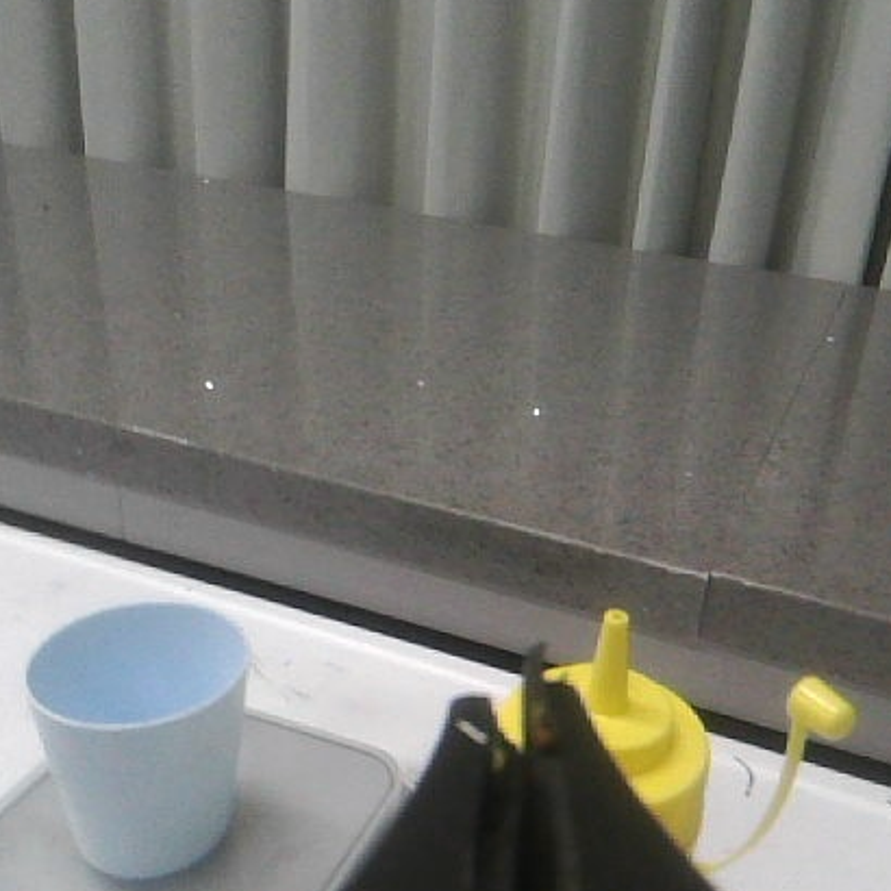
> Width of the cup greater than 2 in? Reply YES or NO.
YES
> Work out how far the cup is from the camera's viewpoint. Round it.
16 in
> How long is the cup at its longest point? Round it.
4 in
